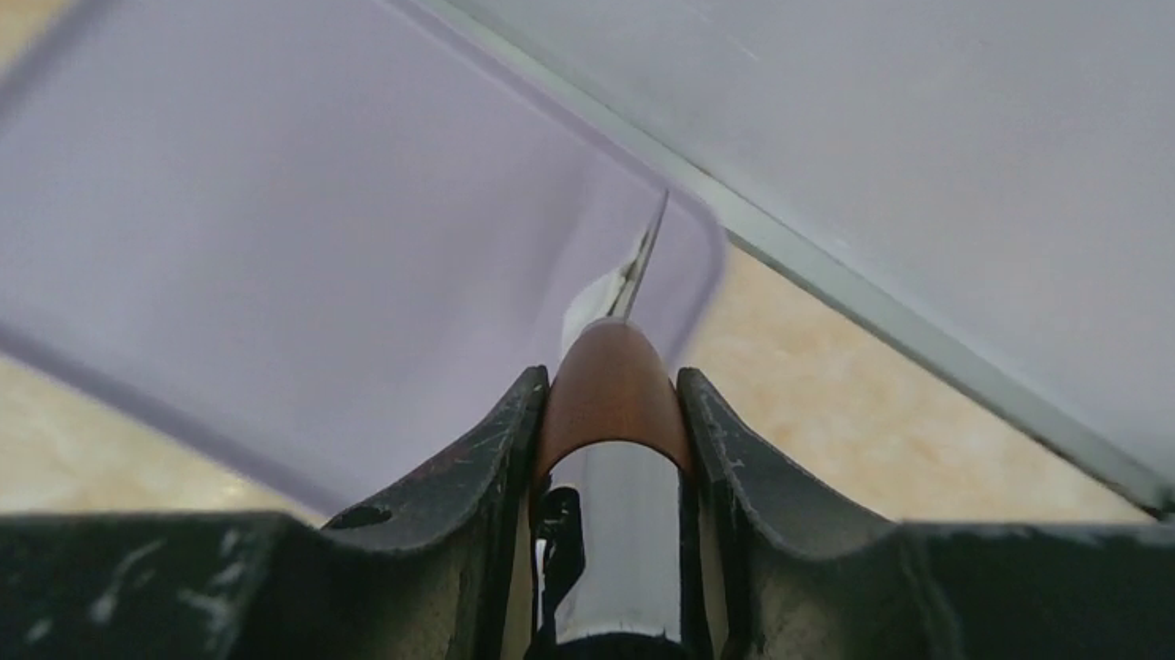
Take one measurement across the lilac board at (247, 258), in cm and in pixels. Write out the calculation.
Physical size ≈ 22.1 cm
Edges: (139, 418), (420, 6)
Size in pixels = √((420 − 139)² + (418 − 6)²) = 499 px
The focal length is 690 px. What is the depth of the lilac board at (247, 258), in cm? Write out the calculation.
Distance from the camera = focal length × physical size / size in pixels = 690 × 22.1 / 499 = 30.6 cm
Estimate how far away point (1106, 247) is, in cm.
29.4
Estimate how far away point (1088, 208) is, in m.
0.278
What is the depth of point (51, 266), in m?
0.275
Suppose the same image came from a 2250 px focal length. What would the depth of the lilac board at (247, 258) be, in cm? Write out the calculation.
Distance from the camera = focal length × physical size / size in pixels = 2250 × 22.1 / 499 = 99.6 cm
